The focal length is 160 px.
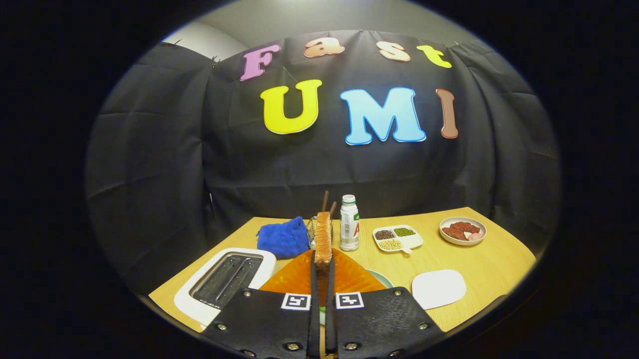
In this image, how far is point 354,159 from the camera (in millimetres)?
674

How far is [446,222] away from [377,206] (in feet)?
1.070

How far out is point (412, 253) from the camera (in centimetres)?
41.6

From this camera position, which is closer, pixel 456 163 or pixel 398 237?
pixel 398 237

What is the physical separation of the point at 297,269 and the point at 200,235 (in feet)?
3.433

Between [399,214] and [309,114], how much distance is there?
0.669 m

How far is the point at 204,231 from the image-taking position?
31.78 inches

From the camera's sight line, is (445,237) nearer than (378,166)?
Yes

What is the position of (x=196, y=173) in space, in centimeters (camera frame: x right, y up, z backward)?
(-75.7, 8.3, -75.2)

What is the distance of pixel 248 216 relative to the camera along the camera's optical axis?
0.832 m

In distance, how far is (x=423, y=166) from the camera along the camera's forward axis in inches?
24.97

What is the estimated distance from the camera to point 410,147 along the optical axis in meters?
0.620

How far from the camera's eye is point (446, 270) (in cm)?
28.0

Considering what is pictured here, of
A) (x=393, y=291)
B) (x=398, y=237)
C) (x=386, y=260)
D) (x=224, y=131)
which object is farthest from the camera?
(x=224, y=131)

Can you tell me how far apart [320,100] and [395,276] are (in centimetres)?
80.3

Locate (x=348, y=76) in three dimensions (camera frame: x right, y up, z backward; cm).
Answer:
(11.3, 59.1, -59.1)

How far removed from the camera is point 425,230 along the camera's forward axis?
53.0cm
